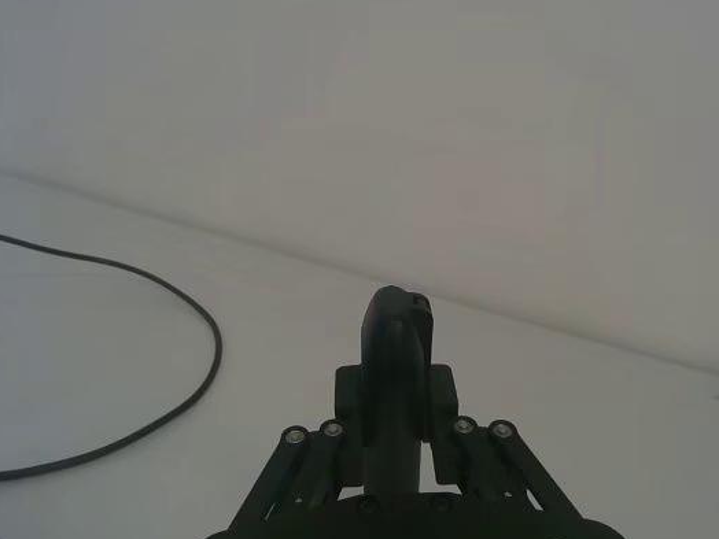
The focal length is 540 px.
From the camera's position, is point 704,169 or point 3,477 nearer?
point 3,477

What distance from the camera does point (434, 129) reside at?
45.4 cm

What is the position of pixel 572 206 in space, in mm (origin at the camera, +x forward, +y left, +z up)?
(437, -174, 51)

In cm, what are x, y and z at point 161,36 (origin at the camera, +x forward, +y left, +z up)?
(51.3, 18.8, 22.1)

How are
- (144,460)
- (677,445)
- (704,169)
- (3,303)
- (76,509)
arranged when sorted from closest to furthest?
(76,509) < (144,460) < (677,445) < (704,169) < (3,303)

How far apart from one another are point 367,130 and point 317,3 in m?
0.111

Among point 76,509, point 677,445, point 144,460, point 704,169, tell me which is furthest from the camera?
point 704,169

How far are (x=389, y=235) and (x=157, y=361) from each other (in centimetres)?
23.3

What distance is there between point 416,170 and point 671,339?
10.27 inches

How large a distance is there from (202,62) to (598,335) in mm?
441

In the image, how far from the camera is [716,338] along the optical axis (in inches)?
17.20

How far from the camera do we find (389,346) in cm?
14.9

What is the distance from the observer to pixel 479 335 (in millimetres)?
460

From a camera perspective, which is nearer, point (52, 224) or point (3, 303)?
point (3, 303)

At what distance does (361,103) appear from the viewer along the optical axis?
46.8 centimetres

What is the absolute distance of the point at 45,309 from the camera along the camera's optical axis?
1.434ft

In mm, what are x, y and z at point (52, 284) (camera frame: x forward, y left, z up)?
(471, 265, -13)

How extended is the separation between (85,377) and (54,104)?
377mm

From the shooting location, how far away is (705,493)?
324 millimetres

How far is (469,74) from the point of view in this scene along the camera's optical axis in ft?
1.392

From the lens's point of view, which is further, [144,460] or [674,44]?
[674,44]

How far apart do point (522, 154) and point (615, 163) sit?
0.071 m

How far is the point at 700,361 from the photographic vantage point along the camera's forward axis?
44.9cm
